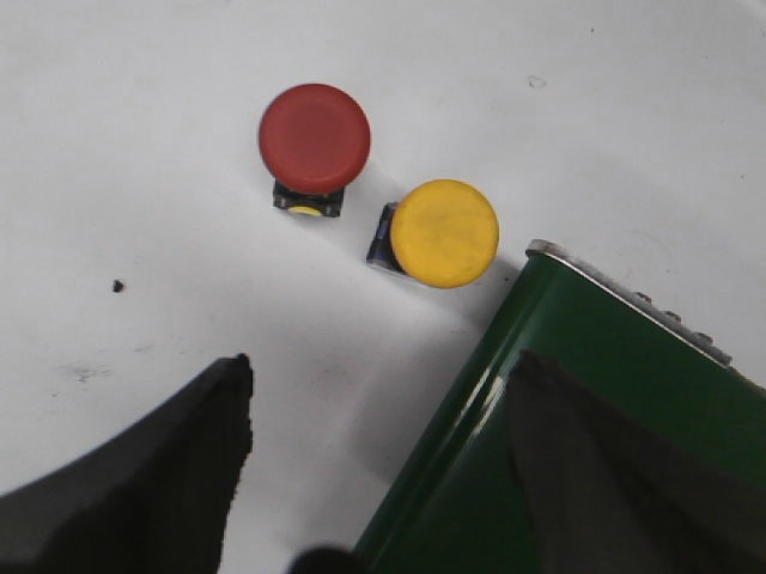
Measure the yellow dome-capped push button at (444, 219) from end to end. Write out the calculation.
Actual size ≈ 3.8 cm
Endpoints: (444, 179), (444, 287)
Size in the image = 287 - 179 = 108 px
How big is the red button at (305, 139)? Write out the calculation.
Actual size ≈ 3.8 cm
Endpoints: (259, 139), (370, 139)
Size in the image = 370 - 259 = 111 px
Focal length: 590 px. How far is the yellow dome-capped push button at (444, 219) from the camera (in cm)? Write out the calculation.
Distance = focal length × actual size / size in the image = 590 × 3.8 / 108 = 20.8 cm
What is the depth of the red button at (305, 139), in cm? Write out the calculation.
Distance = focal length × actual size / size in the image = 590 × 3.8 / 111 = 20.2 cm
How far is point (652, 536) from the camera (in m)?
0.069
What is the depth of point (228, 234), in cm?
26.9
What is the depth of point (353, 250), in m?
0.276
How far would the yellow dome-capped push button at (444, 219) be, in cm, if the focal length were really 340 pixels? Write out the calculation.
Distance = focal length × actual size / size in the image = 340 × 3.8 / 108 = 12.0 cm
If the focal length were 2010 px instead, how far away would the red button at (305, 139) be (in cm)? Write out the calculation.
Distance = focal length × actual size / size in the image = 2010 × 3.8 / 111 = 68.8 cm
